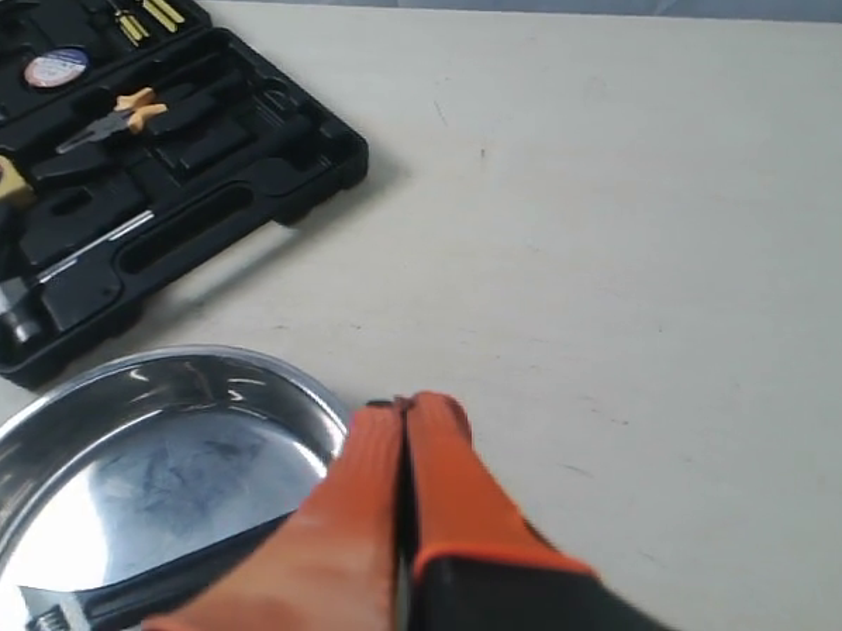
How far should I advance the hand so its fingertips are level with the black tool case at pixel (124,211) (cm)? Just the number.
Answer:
34.8
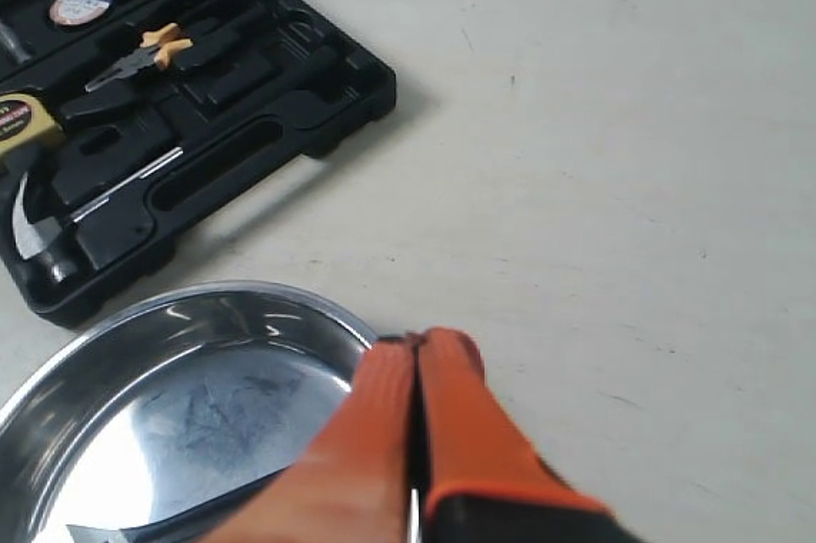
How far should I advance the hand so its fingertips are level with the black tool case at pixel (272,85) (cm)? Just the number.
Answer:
38.9
